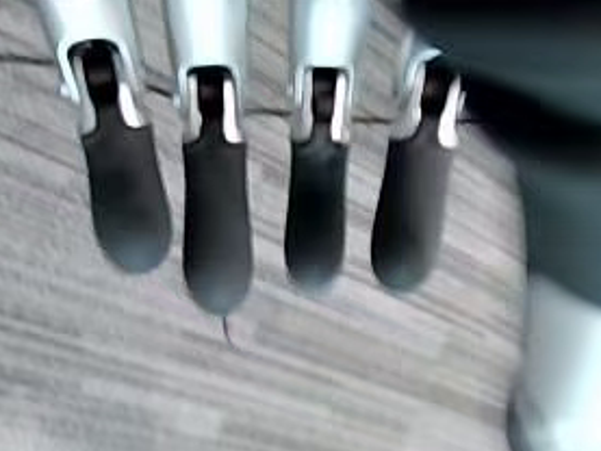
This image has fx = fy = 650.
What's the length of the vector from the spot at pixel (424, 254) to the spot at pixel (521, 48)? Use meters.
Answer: roughly 0.087 m
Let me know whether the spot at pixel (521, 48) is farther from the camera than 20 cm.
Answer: no
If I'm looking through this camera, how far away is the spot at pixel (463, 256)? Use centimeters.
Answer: 93.1 cm or so.
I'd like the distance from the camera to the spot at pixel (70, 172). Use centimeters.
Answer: Around 62.5 cm.
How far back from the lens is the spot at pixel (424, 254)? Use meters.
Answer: The spot at pixel (424, 254) sits about 0.184 m away.
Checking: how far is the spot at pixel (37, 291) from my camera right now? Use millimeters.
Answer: Estimated at 616 mm.
